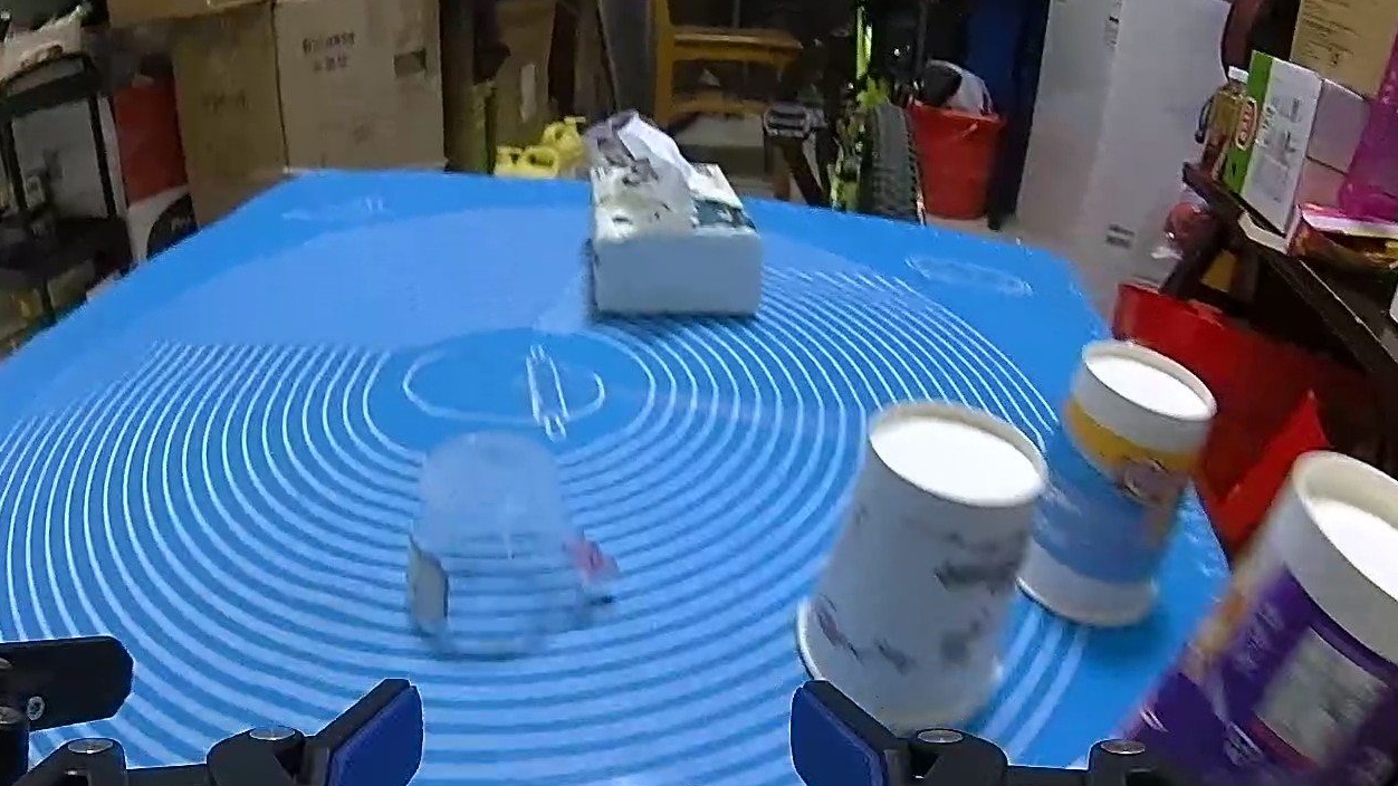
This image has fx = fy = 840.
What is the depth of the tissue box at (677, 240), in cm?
44.0
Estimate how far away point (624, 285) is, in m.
0.43
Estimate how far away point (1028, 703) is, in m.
0.24
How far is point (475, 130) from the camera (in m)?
1.42
